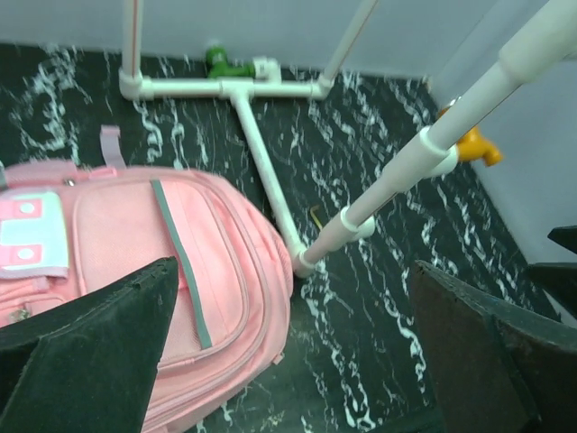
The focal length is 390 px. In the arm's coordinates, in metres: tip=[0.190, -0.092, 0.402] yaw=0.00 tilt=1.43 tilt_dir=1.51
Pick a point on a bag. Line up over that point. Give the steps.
Bag: pixel (41, 229)
Spot straight below the gripper: (187, 375)
Error right in the image ≈ -0.162 m
Error up in the image ≈ 0.133 m
Image right, in the arm's axes = (cos(yaw), sin(yaw)) = (cos(0.00), sin(0.00)) = (1.000, 0.000)
Image up, in the arm's axes = (-sin(yaw), cos(yaw)) = (0.000, 1.000)
Move = error right * image right + error up * image up = -0.162 * (1.000, 0.000) + 0.133 * (0.000, 1.000) = (-0.162, 0.133) m
New position = tip + move = (0.190, -0.092) + (-0.162, 0.133) = (0.028, 0.041) m
Distance to move = sqrt((-0.162)^2 + 0.133^2) = 0.210 m
Already lined up (within 0.02 m)? 0.210 >= 0.02, so no
